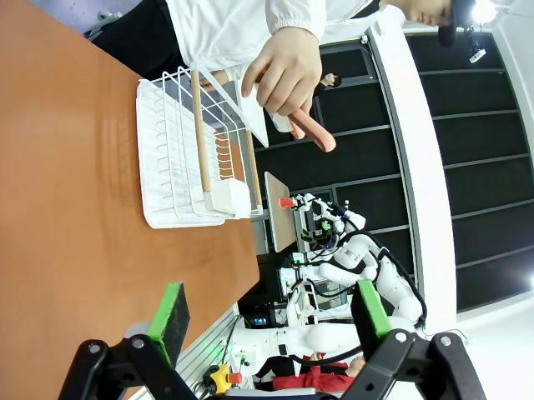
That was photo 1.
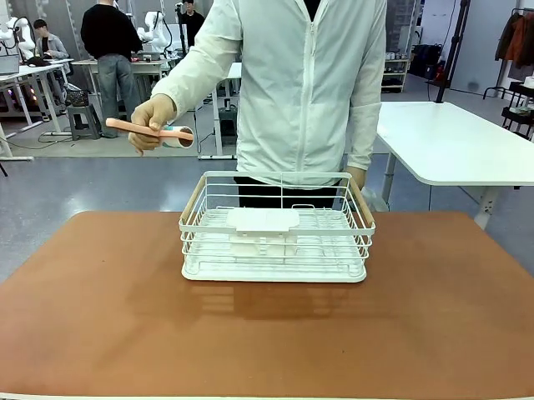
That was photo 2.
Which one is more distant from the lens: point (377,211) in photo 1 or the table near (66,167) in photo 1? The more distant is point (377,211) in photo 1.
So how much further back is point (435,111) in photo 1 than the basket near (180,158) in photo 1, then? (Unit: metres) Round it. It's 3.4 m deeper.
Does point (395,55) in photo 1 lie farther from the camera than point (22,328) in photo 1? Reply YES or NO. YES
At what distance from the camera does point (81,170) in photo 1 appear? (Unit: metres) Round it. I'd say 0.4 m.
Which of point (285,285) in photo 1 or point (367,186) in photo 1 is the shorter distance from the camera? It's point (285,285) in photo 1.
